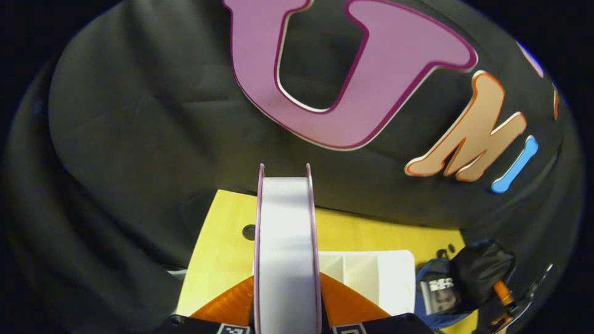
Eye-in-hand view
In terms of distance from the camera, by what margin does the surface at 256,168 exceed the surface at 301,264? Reply in plain English.
Something like 37 cm.
What's the depth to the surface at 438,232? Reply in plain English.
I'd say 68 cm.
From the camera, how far is the surface at 304,231? Reply in plain English.
The camera is 12 cm from the surface at 304,231.
